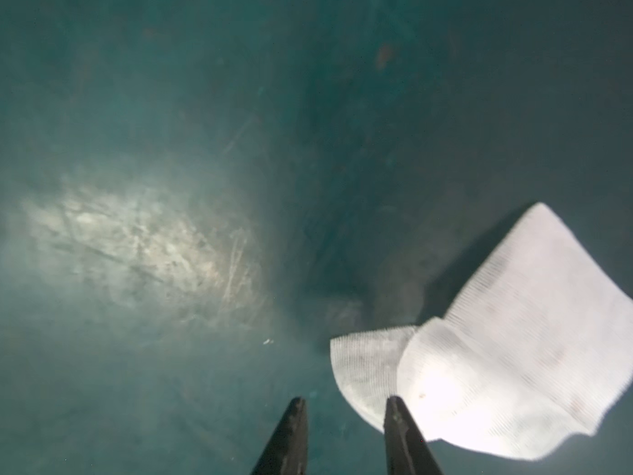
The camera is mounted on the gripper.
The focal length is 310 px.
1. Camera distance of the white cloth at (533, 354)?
0.108 metres
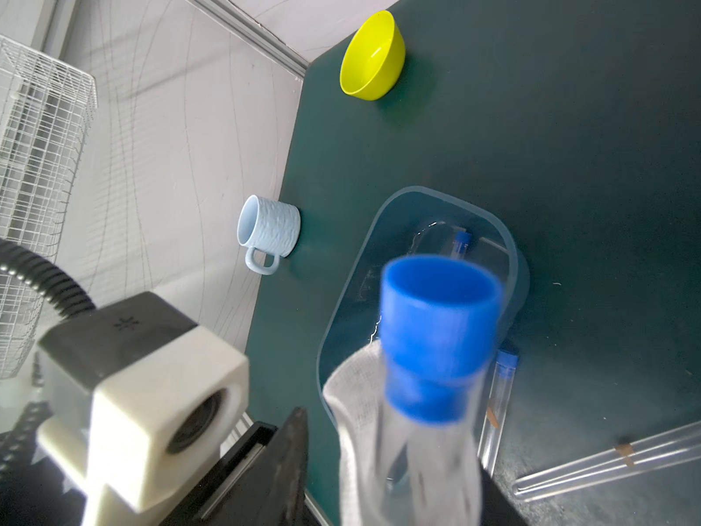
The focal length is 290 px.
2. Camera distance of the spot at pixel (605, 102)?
0.237 metres
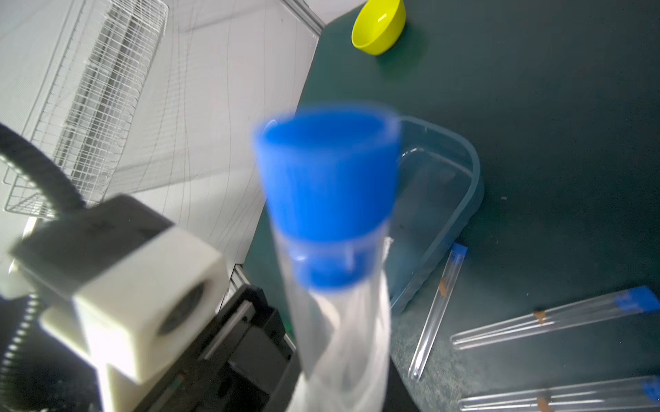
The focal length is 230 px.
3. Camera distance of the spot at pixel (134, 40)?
0.459 metres
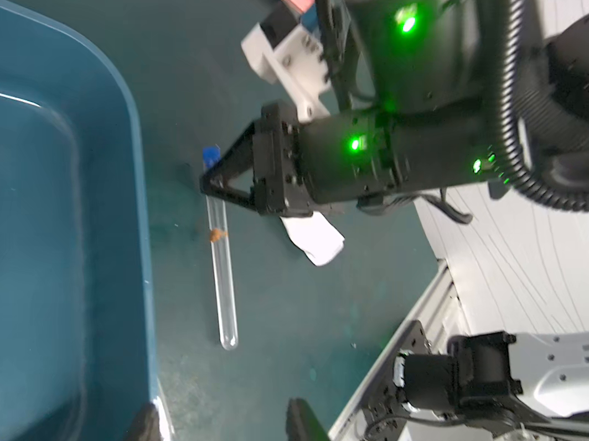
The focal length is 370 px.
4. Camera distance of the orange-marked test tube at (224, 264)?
0.324 metres
